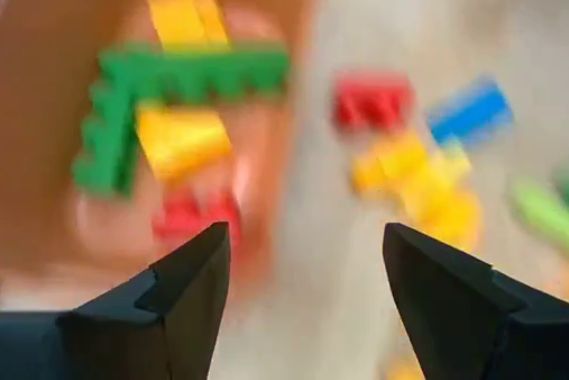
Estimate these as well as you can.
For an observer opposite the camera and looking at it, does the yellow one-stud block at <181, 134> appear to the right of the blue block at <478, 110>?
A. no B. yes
B
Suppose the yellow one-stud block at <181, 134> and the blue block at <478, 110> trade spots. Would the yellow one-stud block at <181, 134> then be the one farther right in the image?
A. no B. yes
B
